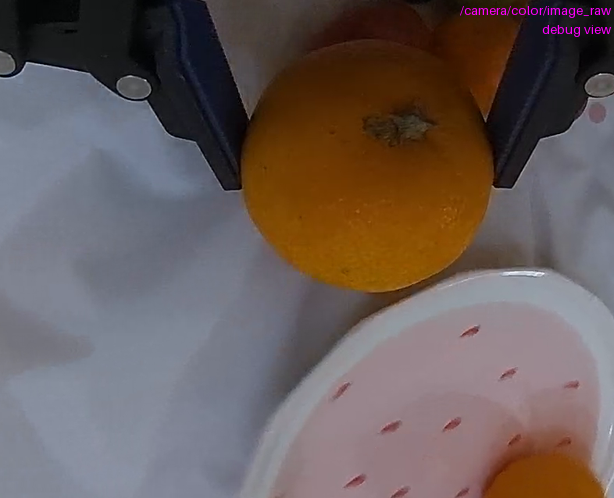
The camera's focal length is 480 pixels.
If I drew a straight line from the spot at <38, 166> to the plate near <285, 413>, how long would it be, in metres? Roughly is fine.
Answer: Measured point to point, the spot at <38, 166> and the plate near <285, 413> are 0.10 m apart.
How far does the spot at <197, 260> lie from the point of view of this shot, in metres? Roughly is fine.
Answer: From the look of it, the spot at <197, 260> is 0.14 m from the camera.
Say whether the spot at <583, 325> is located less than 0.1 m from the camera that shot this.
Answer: No
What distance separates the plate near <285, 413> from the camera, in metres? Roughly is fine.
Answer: The depth of the plate near <285, 413> is 0.14 m.
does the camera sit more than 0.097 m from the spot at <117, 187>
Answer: Yes
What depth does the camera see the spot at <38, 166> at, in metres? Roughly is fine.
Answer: The distance between the lens and the spot at <38, 166> is 0.12 m.
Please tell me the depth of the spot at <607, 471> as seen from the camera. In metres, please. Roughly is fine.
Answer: In this image, the depth of the spot at <607, 471> is roughly 0.20 m.
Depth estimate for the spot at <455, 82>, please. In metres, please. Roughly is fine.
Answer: Measured from the camera, the spot at <455, 82> is 0.10 m away.
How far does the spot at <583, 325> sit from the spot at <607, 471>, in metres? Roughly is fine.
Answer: The straight-line distance between the spot at <607, 471> and the spot at <583, 325> is 0.10 m.
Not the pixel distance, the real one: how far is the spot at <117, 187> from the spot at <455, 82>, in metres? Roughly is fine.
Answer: The spot at <455, 82> lies at a distance from the spot at <117, 187> of about 0.09 m.
